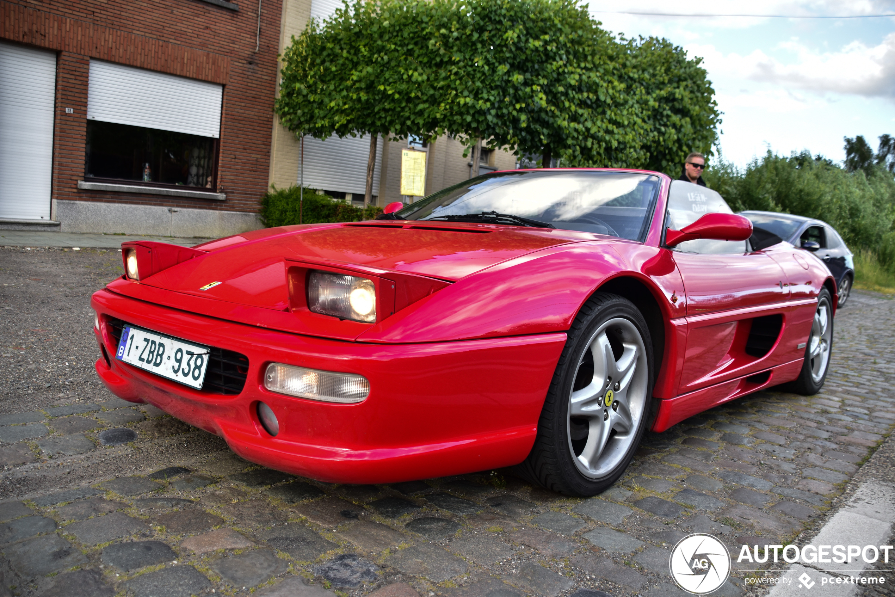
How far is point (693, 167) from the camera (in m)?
5.633
